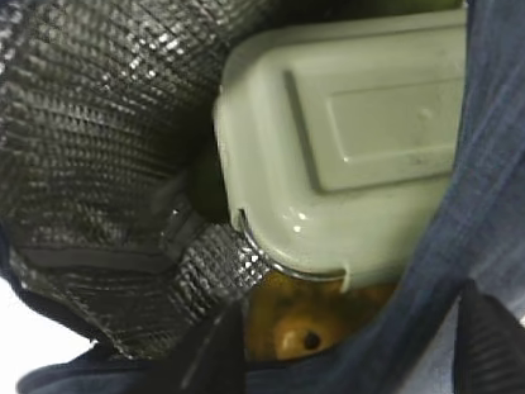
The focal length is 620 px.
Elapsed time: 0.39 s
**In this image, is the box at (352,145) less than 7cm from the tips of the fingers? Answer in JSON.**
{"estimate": false}

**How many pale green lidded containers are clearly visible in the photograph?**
One container

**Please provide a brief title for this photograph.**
Lunch Container in an Insulated Bag

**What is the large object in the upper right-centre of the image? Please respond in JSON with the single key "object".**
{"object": "pale green lidded container"}

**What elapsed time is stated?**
The stated elapsed time is 0.39 s.

